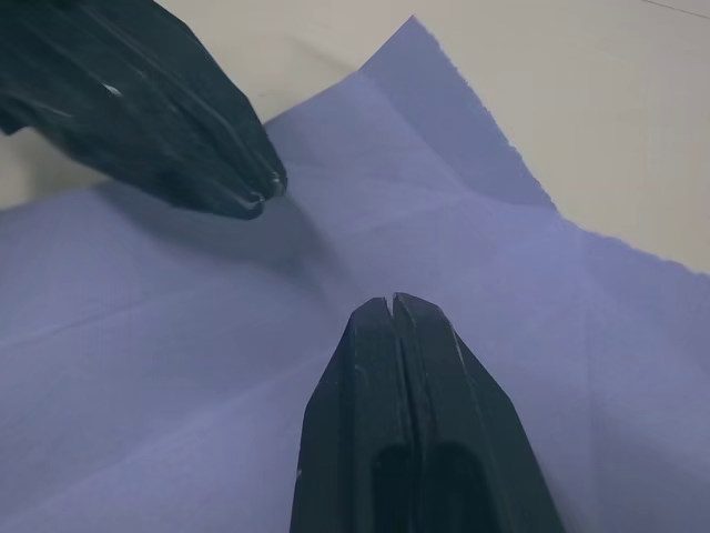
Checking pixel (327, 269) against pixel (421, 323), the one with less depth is pixel (421, 323).
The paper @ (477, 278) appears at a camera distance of 114 millimetres.
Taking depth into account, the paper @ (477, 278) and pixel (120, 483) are 91 millimetres apart.
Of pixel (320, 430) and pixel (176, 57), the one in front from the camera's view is pixel (320, 430).
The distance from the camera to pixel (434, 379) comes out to 65 millimetres.
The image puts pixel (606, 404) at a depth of 91 millimetres.
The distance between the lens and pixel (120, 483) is 79 millimetres.
